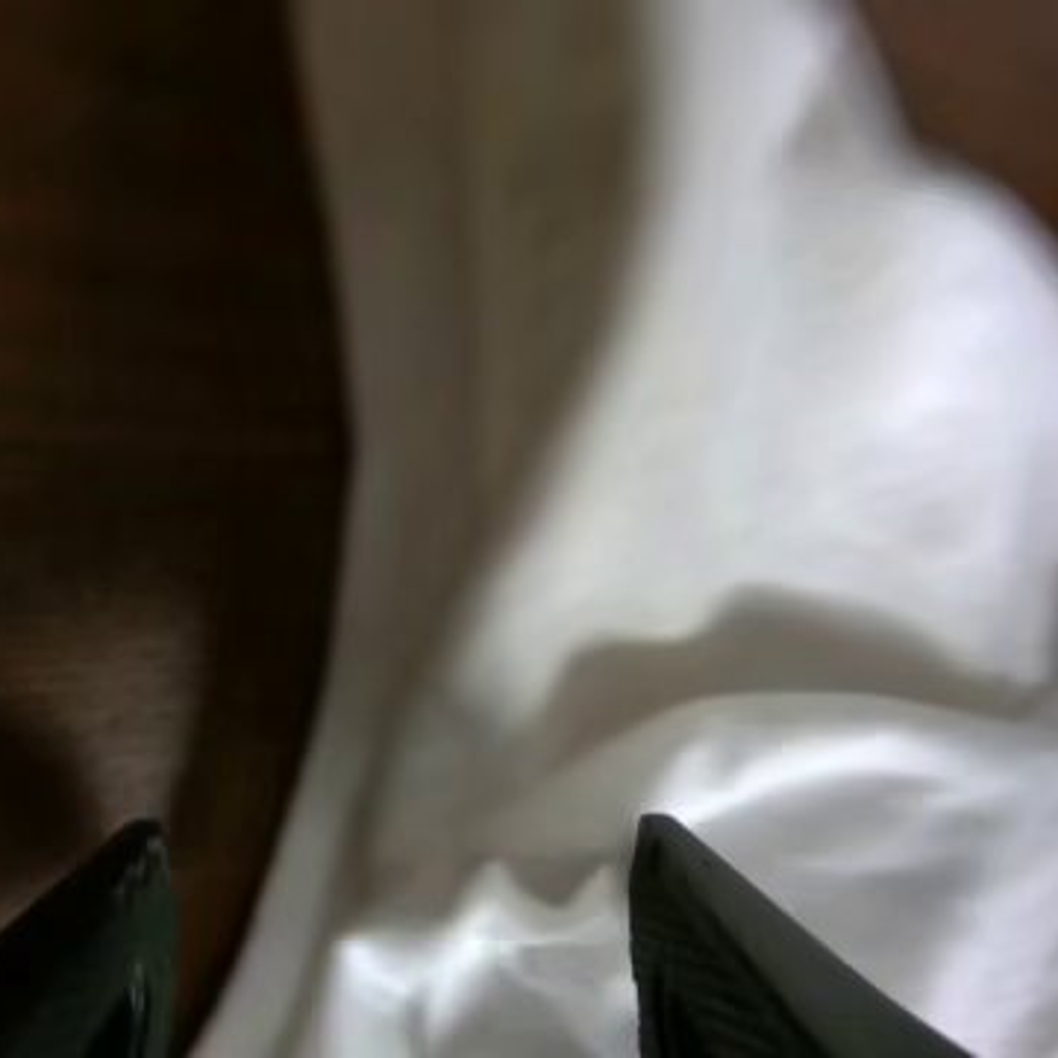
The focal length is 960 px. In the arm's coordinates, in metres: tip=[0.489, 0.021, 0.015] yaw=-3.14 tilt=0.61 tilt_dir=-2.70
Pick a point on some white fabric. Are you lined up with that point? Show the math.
White fabric: pixel (794, 480)
Going straight down, the gripper lands at: (279, 759)
Gap right in the image ≈ 0.085 m
Gap up in the image ≈ 0.030 m
Image right, in the arm's axes = (cos(yaw), sin(yaw)) = (cos(-3.14), sin(-3.14)) = (-1.000, -0.002)
Image up, in the arm's axes = (-sin(yaw), cos(yaw)) = (0.002, -1.000)
Move = gap right × image right + gap up × image up = 0.085 × (-1.000, -0.002) + 0.030 × (0.002, -1.000) = (-0.085, -0.030) m
Goal = tip + move = (0.489, 0.021) + (-0.085, -0.030) = (0.404, -0.009) m
Length of the move = √((-0.085)² + (-0.030)²) = 0.090 m
Lined up (within 0.02 m)? 0.090 ≥ 0.02, so no
